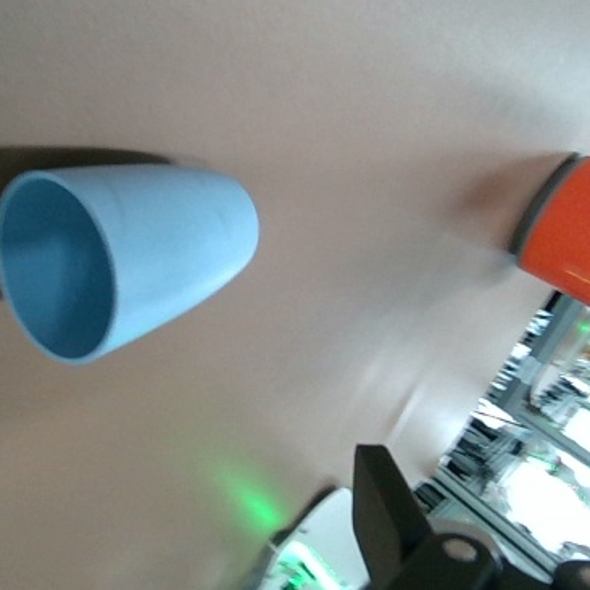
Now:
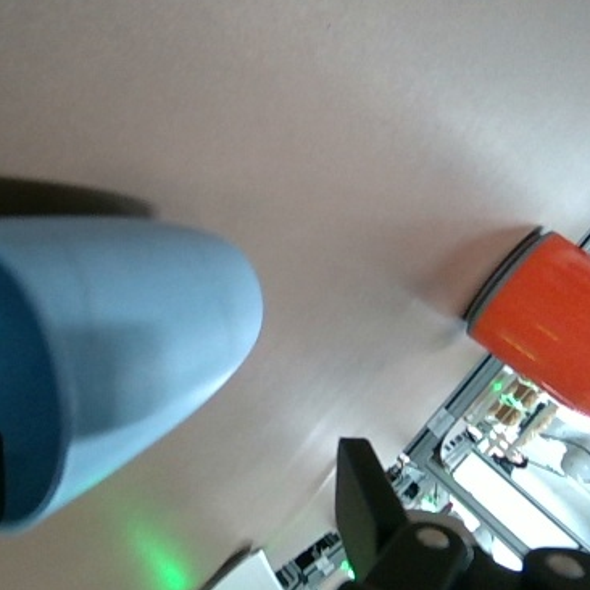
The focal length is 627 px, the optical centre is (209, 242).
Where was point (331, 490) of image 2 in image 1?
[412, 431]
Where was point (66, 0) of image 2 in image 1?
[84, 26]
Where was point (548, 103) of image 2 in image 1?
[536, 35]
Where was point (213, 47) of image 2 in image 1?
[193, 39]
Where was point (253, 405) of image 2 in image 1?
[301, 335]
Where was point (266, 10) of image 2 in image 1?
[228, 6]
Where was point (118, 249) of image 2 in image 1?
[142, 184]
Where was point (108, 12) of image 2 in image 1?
[113, 29]
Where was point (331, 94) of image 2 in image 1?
[301, 59]
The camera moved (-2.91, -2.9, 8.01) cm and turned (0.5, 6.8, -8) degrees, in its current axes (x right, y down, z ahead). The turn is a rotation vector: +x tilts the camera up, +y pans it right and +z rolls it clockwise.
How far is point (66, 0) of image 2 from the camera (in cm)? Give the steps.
In image 1: (84, 26)
Lens distortion: small
Corrected for the turn = (84, 26) rotated by (-0.5, -6.8, 8) degrees = (37, 5)
Disparity in x = 37 - 66 = -29 px
Pixels from centre = 37 - 209 = -172 px
Depth = (focal length * move right - pixels from centre * move ahead) / disparity = (627 * (-2.91) - (-172) * 8.01) / (-29) = (-1824.57 - (-1377.72)) / (-29) = -446.85 / (-29) = 15.4 cm
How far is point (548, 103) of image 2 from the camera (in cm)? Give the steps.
In image 1: (536, 35)
Lens distortion: small
Corrected for the turn = (536, 35) rotated by (-0.5, -6.8, 8) degrees = (469, 92)
Disparity in x = 469 - 548 = -79 px
Pixels from centre = 469 - 209 = 260 px
Depth = (focal length * move right - pixels from centre * move ahead) / disparity = (627 * (-2.91) - 260 * 8.01) / (-79) = (-1824.57 - 2082.6) / (-79) = -3907.17 / (-79) = 49.5 cm
